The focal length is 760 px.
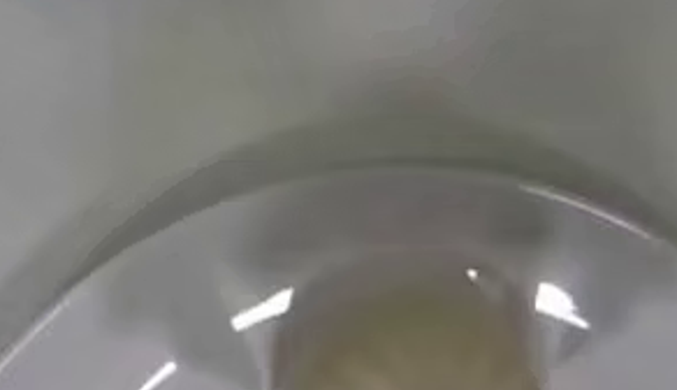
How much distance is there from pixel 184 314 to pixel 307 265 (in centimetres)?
3.9

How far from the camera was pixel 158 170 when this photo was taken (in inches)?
9.78

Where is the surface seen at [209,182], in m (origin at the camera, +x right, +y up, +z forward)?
(-0.041, 0.004, 0.249)

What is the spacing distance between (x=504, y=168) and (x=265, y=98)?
0.083m

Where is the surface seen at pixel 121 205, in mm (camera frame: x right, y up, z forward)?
(-69, -4, 247)

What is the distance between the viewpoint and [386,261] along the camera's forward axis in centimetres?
23.1

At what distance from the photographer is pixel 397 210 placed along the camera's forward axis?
22.7 cm

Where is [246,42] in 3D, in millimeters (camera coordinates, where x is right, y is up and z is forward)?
(-30, 49, 255)

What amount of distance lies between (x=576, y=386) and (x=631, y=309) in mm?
31

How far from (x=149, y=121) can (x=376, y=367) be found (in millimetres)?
107

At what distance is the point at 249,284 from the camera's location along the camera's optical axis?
0.742 feet

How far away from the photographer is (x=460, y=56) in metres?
0.258

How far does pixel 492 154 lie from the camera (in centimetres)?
25.4

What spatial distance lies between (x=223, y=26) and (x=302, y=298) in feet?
0.307

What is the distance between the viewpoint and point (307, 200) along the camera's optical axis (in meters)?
0.222

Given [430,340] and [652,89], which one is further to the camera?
[652,89]

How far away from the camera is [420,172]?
224mm

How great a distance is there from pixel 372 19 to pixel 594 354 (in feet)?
0.434

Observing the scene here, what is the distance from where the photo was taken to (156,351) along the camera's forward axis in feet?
0.739
